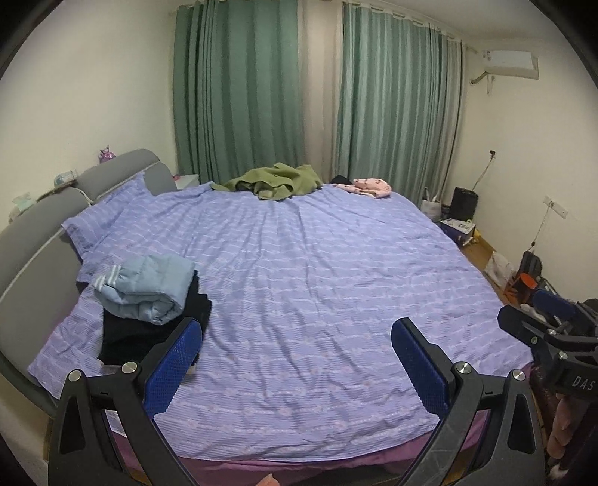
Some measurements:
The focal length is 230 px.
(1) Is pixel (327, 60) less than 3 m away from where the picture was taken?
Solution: Yes
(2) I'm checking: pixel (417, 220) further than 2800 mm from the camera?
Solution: No
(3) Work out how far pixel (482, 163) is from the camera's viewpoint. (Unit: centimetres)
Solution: About 188.8 cm
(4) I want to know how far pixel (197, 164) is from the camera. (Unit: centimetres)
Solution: About 219.6 cm
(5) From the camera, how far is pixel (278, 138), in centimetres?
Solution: About 215.0 cm
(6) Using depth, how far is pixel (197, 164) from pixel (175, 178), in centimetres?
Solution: About 28.3 cm
